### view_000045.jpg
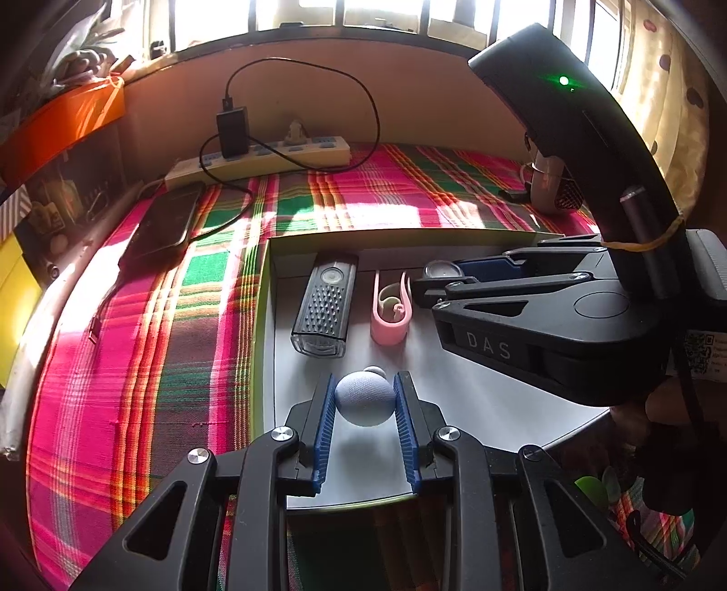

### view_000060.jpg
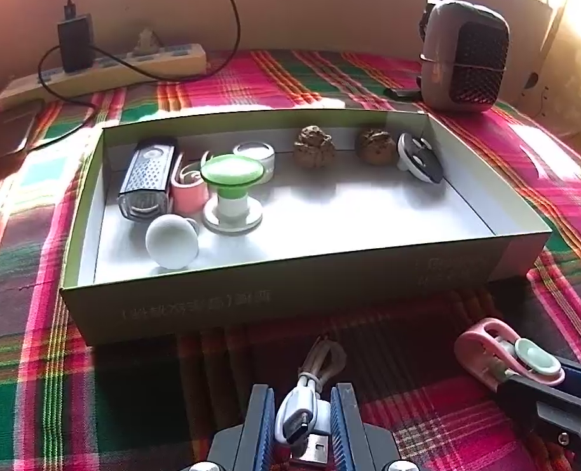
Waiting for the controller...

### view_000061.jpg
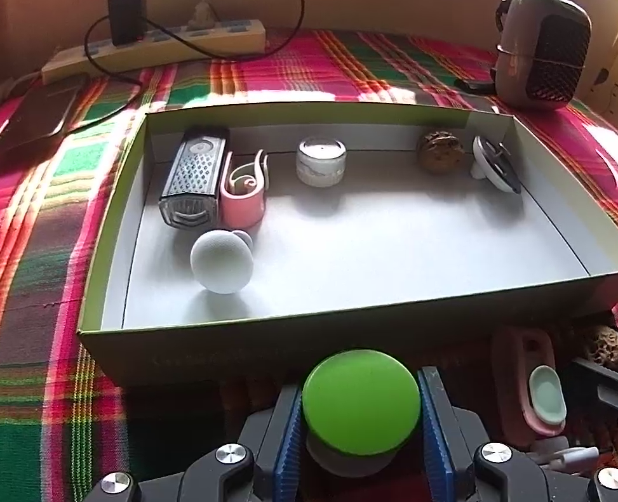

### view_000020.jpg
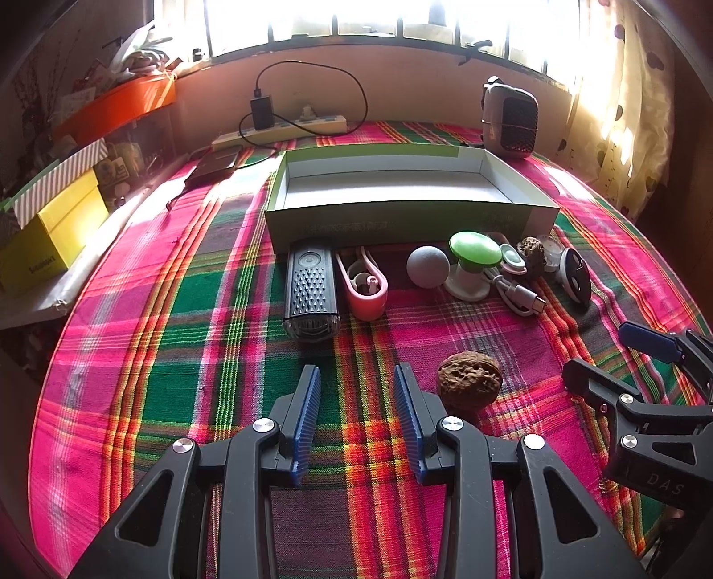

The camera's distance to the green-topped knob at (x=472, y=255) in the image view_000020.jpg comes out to 0.142 m.
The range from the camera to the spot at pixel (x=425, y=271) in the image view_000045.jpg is 0.171 m.
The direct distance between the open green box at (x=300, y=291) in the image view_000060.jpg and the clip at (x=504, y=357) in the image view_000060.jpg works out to 0.088 m.
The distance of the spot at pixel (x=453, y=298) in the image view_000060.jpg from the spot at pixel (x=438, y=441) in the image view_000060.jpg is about 0.079 m.
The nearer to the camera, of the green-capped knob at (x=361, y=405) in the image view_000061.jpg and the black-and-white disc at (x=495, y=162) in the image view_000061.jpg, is the green-capped knob.
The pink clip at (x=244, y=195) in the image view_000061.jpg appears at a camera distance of 0.191 m.
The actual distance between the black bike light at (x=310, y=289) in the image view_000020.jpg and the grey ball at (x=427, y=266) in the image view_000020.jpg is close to 0.068 m.
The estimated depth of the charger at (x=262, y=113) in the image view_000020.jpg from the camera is 0.398 m.
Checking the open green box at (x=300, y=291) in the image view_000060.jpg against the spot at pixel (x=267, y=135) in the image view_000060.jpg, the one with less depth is the open green box at (x=300, y=291) in the image view_000060.jpg.
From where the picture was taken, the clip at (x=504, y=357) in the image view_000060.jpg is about 0.134 m away.
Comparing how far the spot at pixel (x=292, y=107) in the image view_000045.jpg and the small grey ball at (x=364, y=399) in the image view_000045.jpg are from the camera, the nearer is the small grey ball at (x=364, y=399) in the image view_000045.jpg.
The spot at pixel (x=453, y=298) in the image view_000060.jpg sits 0.186 m from the camera.
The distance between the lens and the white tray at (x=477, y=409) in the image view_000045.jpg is 0.132 m.
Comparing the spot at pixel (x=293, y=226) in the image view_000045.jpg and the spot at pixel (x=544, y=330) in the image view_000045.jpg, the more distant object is the spot at pixel (x=293, y=226) in the image view_000045.jpg.
